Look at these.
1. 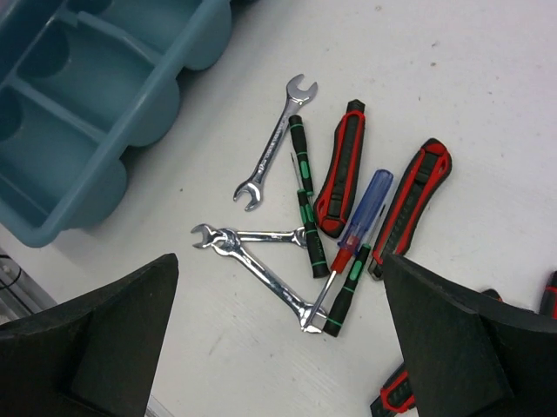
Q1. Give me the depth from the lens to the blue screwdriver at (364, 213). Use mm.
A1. 355

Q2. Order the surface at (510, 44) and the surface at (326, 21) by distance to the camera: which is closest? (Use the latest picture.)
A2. surface at (510, 44)

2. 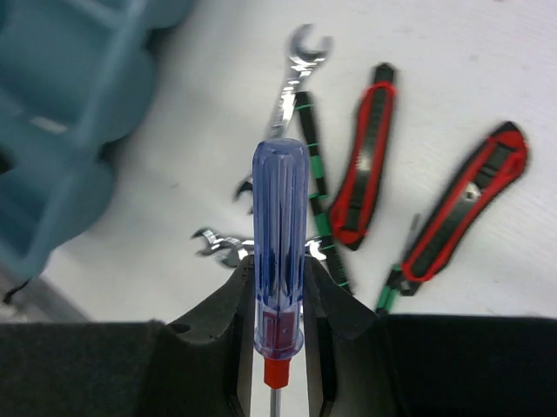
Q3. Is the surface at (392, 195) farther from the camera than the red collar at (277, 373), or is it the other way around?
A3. surface at (392, 195)

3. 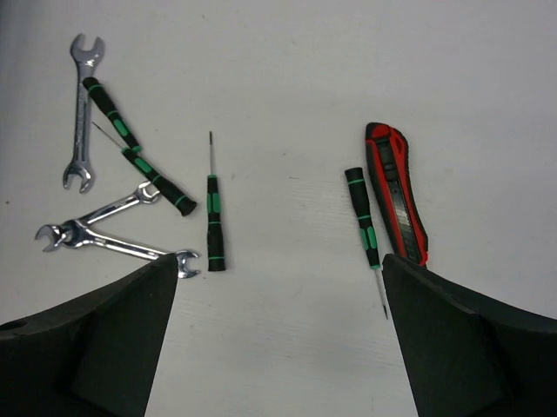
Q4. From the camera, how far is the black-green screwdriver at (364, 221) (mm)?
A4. 322

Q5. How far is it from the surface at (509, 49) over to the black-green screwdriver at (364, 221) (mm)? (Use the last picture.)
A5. 227

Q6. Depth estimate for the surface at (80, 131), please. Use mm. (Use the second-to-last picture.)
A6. 283

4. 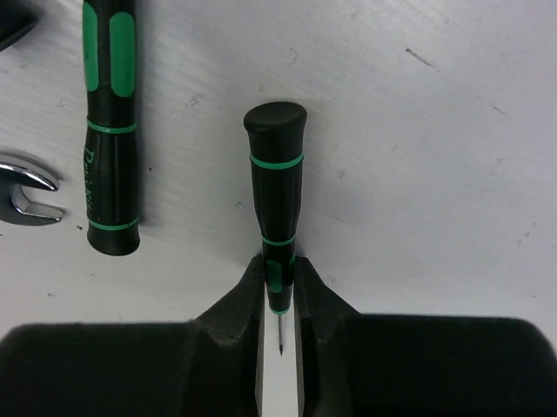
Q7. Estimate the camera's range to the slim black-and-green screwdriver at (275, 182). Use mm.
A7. 107

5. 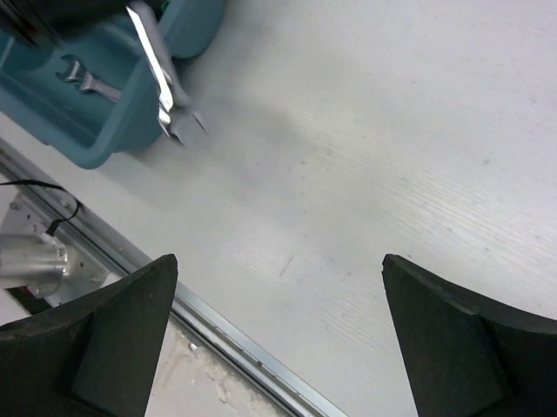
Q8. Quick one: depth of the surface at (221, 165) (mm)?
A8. 384

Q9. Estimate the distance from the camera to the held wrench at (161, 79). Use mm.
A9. 212

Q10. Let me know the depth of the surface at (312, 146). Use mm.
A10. 353

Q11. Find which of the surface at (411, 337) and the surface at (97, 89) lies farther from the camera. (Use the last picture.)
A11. surface at (97, 89)

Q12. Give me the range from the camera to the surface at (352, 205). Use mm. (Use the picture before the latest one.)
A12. 131

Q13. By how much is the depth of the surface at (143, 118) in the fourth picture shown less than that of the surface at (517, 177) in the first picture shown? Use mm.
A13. 235

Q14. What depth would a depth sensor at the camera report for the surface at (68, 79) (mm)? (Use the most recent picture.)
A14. 458

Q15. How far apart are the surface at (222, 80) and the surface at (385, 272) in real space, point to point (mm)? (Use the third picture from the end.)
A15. 295

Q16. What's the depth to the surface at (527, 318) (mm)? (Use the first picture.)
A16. 78

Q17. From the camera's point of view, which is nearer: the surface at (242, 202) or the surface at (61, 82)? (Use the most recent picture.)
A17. surface at (242, 202)

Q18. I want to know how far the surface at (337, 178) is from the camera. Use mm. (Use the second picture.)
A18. 313

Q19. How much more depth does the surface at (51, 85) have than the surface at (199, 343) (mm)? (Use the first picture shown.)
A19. 141

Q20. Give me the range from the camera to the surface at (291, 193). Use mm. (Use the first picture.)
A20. 393

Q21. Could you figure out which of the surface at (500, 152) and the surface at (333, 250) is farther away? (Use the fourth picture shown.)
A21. surface at (333, 250)

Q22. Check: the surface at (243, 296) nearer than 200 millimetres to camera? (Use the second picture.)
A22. Yep.

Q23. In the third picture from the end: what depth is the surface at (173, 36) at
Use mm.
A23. 377

